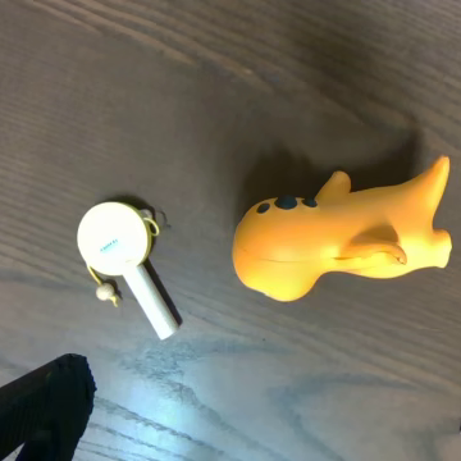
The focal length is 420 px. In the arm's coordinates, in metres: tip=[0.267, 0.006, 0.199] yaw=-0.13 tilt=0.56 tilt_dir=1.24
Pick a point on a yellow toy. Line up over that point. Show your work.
Yellow toy: at (360, 232)
Spot straight below the gripper: (244, 304)
Offset right in the image ≈ 0.065 m
Offset up in the image ≈ 0.047 m
Image right, in the arm's axes = (cos(yaw), sin(yaw)) = (cos(-0.13), sin(-0.13)) = (0.992, -0.130)
Image up, in the arm's axes = (-sin(yaw), cos(yaw)) = (0.130, 0.992)
Move = offset right × image right + offset up × image up = 0.065 × (0.992, -0.130) + 0.047 × (0.130, 0.992) = (0.071, 0.038) m
Goal = tip + move = (0.267, 0.006) + (0.071, 0.038) = (0.338, 0.044) m
Distance to move = √(0.071² + 0.038²) = 0.081 m
Already lined up (within 0.02 m)? 0.081 ≥ 0.02, so no
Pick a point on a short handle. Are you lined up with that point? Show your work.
Short handle: at (138, 279)
Spot straight below the gripper: (244, 304)
Offset right in the image ≈ -0.073 m
Offset up in the image ≈ 0.018 m
Image right, in the arm's axes = (cos(yaw), sin(yaw)) = (cos(-0.13), sin(-0.13)) = (0.992, -0.130)
Image up, in the arm's axes = (-sin(yaw), cos(yaw)) = (0.130, 0.992)
Move = offset right × image right + offset up × image up = -0.073 × (0.992, -0.130) + 0.018 × (0.130, 0.992) = (-0.070, 0.027) m
Goal = tip + move = (0.267, 0.006) + (-0.070, 0.027) = (0.197, 0.033) m
Distance to move = √((-0.070)² + 0.027²) = 0.075 m
Lined up (within 0.02 m)? 0.075 ≥ 0.02, so no
